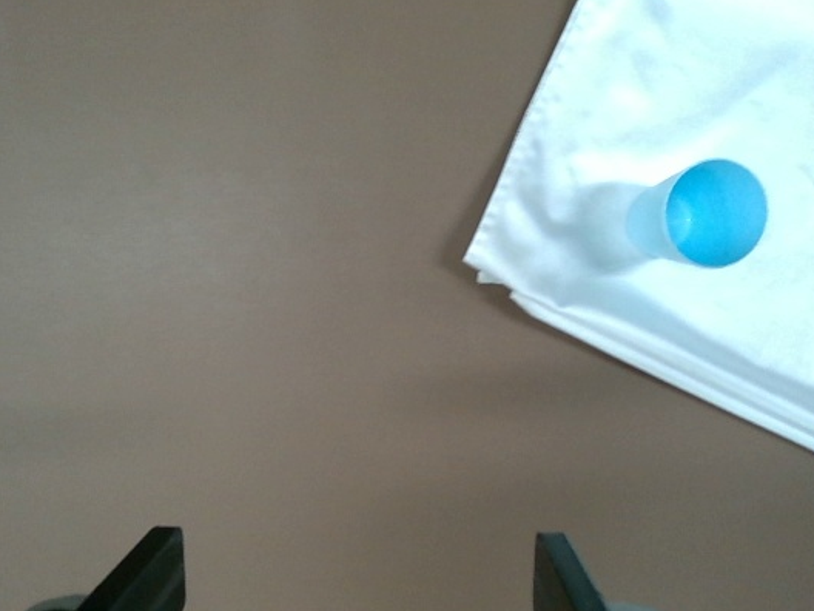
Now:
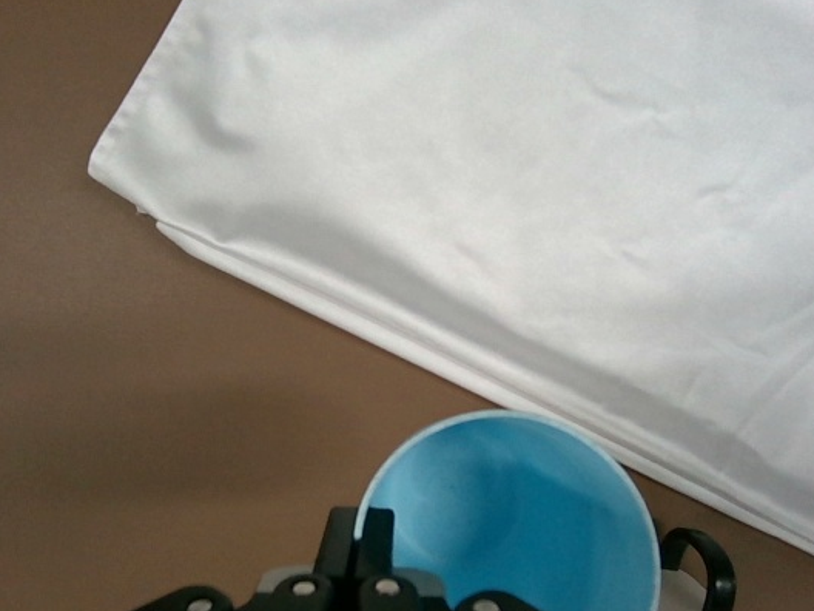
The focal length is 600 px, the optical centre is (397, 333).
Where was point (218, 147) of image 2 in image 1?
[551, 235]
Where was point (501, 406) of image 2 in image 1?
[738, 417]
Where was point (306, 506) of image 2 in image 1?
[596, 497]
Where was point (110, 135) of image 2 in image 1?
[483, 231]
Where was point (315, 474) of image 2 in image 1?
[604, 472]
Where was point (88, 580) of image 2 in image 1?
[434, 558]
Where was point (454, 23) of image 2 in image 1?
[714, 137]
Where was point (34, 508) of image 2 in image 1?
[395, 506]
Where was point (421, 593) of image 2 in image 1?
on the gripper
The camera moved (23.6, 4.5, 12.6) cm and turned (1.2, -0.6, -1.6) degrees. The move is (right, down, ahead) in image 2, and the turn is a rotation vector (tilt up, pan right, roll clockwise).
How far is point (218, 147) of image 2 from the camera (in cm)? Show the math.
Same point in image 1: (551, 235)
Lens distortion: small
Corrected for the turn = (551, 235) rotated by (-1.2, 0.6, 1.6) degrees = (560, 252)
Disparity in x = 560 - 218 = 342 px
Pixels from centre = 560 - 397 = 163 px
Depth = (focal length * move right - pixels from centre * move ahead) / disparity = (600 * 23.6 - 163 * 12.6) / 342 = (14160 - 2053.8) / 342 = 12106.2 / 342 = 35.4 cm
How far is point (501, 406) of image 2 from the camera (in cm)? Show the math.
Same point in image 1: (738, 417)
Lens distortion: small
Corrected for the turn = (738, 417) rotated by (-1.2, 0.6, 1.6) degrees = (745, 440)
Disparity in x = 745 - 501 = 244 px
Pixels from centre = 745 - 397 = 348 px
Depth = (focal length * move right - pixels from centre * move ahead) / disparity = (600 * 23.6 - 348 * 12.6) / 244 = (14160 - 4384.8) / 244 = 9775.2 / 244 = 40.1 cm
